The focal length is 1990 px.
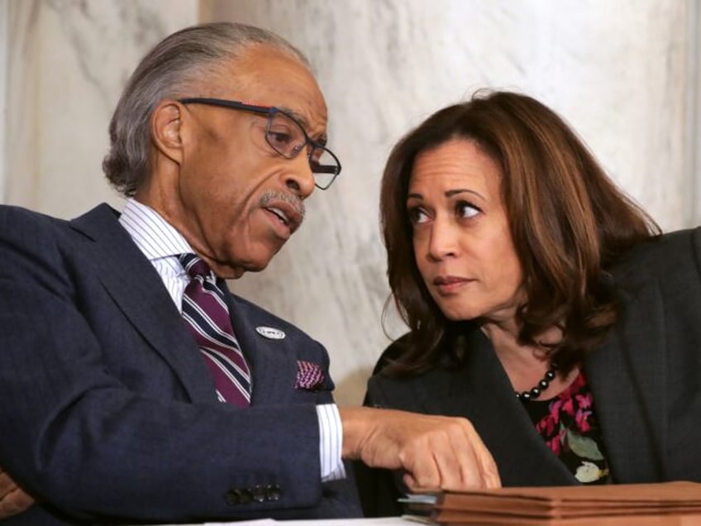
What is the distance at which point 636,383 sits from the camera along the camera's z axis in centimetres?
492

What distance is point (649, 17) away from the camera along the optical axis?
6037mm

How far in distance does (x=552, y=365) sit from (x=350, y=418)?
204 centimetres

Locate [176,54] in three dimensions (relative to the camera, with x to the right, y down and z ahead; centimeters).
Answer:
(-40, -48, 458)

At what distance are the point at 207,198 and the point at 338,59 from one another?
159 cm

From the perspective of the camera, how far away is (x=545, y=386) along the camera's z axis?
17.2 ft

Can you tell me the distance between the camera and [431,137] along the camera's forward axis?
553cm

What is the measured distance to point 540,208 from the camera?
5266 mm

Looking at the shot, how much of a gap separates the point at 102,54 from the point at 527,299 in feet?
7.77

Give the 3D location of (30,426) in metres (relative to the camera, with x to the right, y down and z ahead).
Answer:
(-0.53, 0.27, 3.27)

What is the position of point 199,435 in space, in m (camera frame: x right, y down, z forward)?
(-0.24, 0.28, 3.22)

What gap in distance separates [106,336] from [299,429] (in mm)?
666

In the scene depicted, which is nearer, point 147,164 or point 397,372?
point 147,164

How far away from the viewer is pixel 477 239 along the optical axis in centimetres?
514

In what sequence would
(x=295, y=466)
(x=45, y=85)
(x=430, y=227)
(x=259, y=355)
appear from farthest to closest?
1. (x=45, y=85)
2. (x=430, y=227)
3. (x=259, y=355)
4. (x=295, y=466)

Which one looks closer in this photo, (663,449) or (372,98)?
(663,449)

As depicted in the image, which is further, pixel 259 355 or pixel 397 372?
pixel 397 372

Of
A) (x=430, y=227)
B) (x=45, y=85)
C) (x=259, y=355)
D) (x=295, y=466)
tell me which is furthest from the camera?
(x=45, y=85)

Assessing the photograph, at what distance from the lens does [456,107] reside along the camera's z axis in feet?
18.3

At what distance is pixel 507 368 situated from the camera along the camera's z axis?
5.40 metres

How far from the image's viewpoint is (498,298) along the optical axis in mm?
5189

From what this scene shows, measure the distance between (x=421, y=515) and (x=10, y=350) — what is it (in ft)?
2.75

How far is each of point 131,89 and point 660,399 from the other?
1.48m
